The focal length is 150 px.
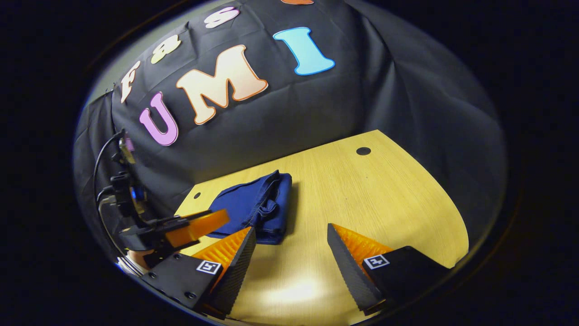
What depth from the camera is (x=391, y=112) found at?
506mm

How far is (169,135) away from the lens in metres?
0.550

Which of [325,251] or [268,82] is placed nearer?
[325,251]

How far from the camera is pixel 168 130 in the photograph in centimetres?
53.3

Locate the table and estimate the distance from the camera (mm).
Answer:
(384, 190), 321 mm

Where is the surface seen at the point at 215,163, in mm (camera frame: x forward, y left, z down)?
(687, 385, -20)

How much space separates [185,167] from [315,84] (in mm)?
824

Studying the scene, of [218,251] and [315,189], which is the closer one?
[218,251]

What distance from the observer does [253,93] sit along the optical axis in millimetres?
492

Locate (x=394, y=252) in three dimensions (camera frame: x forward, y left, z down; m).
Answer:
(0.065, -0.074, 0.069)

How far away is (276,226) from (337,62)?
0.665 meters

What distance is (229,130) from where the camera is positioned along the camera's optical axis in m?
0.586

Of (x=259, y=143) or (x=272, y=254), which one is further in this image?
(x=259, y=143)

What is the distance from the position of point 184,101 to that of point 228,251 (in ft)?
2.364

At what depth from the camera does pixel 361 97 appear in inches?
19.28

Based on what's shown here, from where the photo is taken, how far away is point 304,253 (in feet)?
0.902

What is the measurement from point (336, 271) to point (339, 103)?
0.619 m

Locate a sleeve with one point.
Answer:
[128, 266]

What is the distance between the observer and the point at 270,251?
308 millimetres
